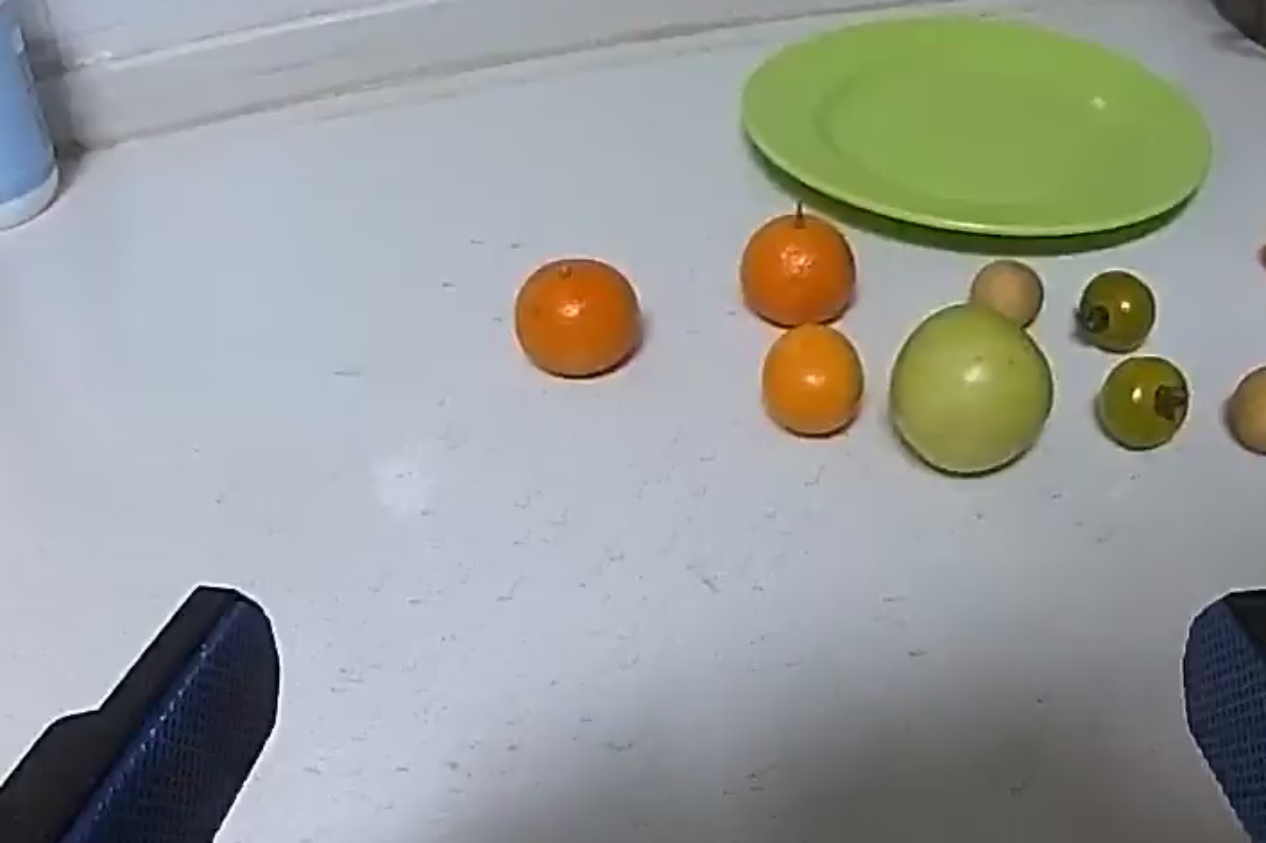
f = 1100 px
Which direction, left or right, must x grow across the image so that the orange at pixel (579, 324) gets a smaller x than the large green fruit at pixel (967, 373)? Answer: Right.
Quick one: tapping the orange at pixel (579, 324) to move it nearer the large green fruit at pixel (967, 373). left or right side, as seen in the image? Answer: Left.
